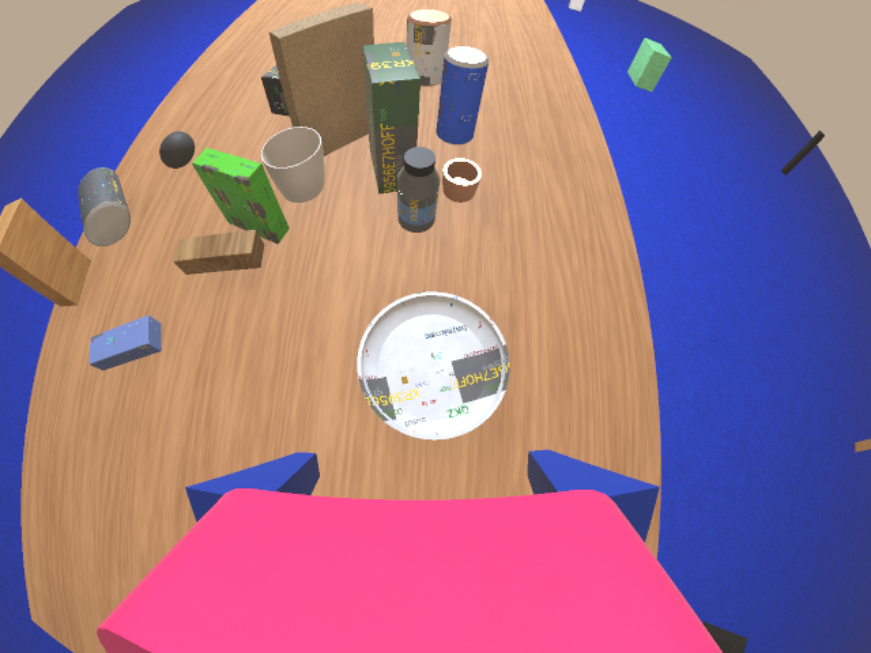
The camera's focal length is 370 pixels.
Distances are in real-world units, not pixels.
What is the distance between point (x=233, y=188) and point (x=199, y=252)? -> ~3.5 inches
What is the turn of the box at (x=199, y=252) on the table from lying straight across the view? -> ~4 degrees
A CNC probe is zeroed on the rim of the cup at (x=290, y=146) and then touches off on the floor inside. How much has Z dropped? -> ~2.5 inches
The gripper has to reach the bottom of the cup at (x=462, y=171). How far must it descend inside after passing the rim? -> ~1.1 inches
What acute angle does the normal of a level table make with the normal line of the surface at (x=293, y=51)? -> ~90 degrees
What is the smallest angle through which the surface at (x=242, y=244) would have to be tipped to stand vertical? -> ~90 degrees
